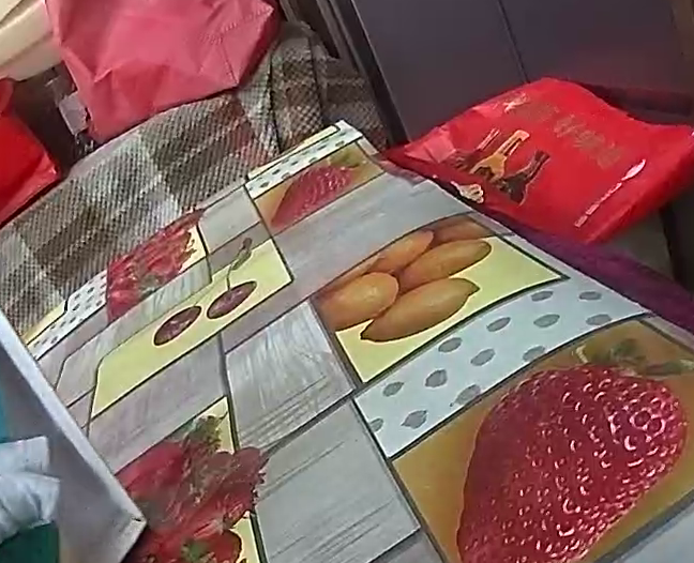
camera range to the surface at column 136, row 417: 361 millimetres.
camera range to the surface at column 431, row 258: 329 millimetres.
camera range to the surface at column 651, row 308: 226 millimetres.
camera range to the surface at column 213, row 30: 699 millimetres.
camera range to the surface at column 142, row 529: 257 millimetres.
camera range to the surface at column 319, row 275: 385 millimetres.
